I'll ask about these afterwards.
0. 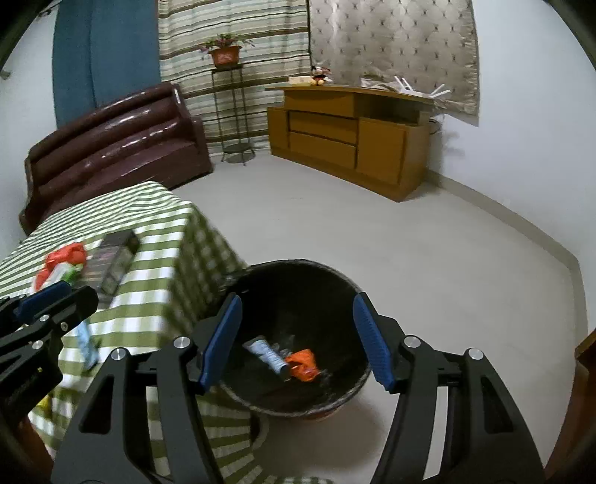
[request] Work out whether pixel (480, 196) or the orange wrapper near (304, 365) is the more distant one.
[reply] Pixel (480, 196)
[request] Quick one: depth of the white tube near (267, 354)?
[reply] 316 mm
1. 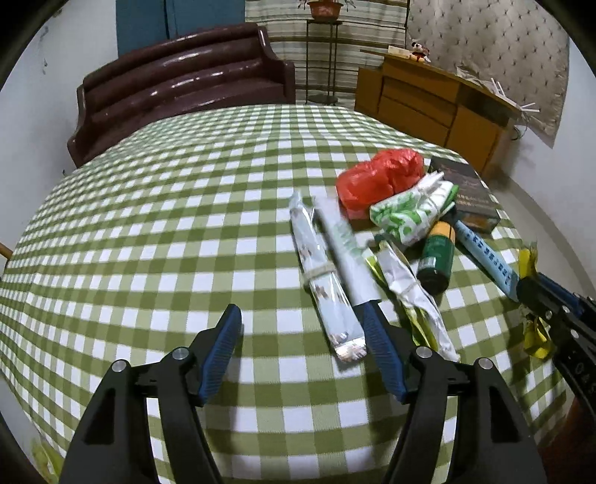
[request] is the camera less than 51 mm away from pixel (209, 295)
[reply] No
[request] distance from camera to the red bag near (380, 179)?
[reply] 141 mm
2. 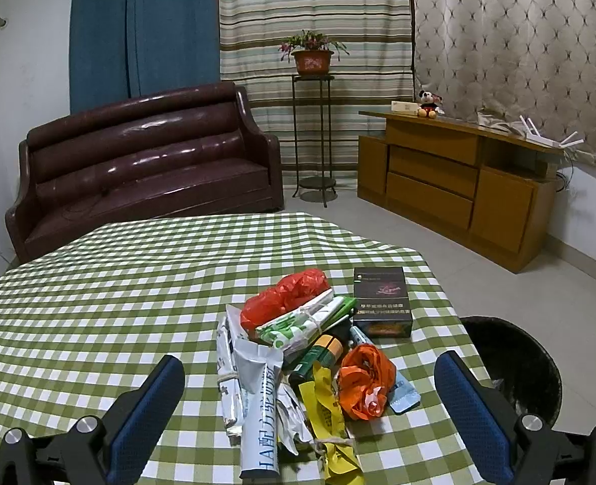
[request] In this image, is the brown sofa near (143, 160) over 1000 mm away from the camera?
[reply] Yes
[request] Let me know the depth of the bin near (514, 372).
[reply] 343 mm
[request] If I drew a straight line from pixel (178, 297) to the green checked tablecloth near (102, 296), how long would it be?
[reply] 116 mm
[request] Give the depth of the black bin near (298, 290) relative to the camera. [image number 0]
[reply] 328 mm
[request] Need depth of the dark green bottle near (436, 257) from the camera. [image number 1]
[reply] 113 mm
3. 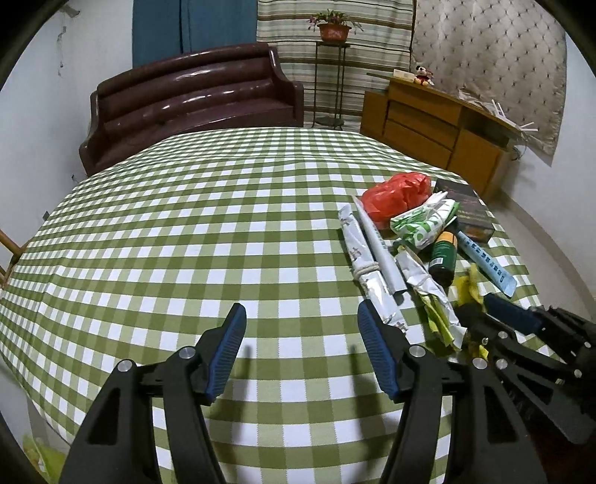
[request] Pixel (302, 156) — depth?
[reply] 304 mm
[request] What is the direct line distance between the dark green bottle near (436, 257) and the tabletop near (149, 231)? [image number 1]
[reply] 205 mm
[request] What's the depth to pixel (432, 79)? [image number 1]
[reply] 961 mm
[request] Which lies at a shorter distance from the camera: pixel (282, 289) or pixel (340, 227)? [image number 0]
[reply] Pixel (282, 289)
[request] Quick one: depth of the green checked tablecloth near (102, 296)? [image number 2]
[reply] 338 mm
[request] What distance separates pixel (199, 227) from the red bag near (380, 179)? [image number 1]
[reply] 134 mm
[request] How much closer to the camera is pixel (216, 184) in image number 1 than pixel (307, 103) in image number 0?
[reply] 1198 mm
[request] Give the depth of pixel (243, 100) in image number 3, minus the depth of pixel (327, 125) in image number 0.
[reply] 256 mm
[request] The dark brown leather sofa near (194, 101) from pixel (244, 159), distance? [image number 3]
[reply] 1794 mm
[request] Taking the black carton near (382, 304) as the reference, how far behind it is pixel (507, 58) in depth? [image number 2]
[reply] 1006 mm
